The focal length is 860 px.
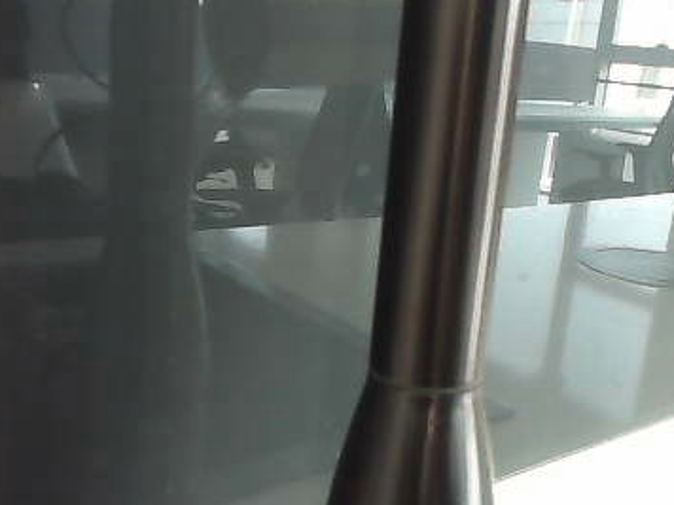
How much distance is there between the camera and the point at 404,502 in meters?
0.086

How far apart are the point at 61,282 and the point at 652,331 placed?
25.8cm

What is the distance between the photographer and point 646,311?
0.361m

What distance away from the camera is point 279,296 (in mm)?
246

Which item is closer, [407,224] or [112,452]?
[407,224]

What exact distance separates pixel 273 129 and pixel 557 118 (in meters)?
0.116

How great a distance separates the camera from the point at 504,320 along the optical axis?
1.027 feet

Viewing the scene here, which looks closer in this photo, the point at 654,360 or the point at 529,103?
the point at 529,103

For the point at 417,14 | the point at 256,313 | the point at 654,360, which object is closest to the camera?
the point at 417,14

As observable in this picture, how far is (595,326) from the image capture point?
0.343 m

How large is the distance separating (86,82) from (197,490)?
4.60 inches

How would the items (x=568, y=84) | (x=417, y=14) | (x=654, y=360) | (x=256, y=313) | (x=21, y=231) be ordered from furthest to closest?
(x=654, y=360) → (x=568, y=84) → (x=256, y=313) → (x=21, y=231) → (x=417, y=14)

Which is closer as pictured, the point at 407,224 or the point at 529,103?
the point at 407,224

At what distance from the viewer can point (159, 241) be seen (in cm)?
22.1

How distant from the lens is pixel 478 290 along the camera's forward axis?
0.082 m

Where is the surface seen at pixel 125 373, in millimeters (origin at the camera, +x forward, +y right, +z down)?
(226, -53, 31)

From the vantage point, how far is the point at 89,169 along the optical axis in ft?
0.678

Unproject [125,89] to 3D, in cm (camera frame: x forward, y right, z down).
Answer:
(20.6, -4.9, -3.8)

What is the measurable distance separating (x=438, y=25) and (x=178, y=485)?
19.5cm

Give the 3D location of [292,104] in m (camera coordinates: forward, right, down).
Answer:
(0.232, -0.012, -0.039)

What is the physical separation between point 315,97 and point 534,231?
0.367 feet

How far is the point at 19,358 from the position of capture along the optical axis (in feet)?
0.689

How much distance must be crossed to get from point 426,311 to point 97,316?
0.151 metres
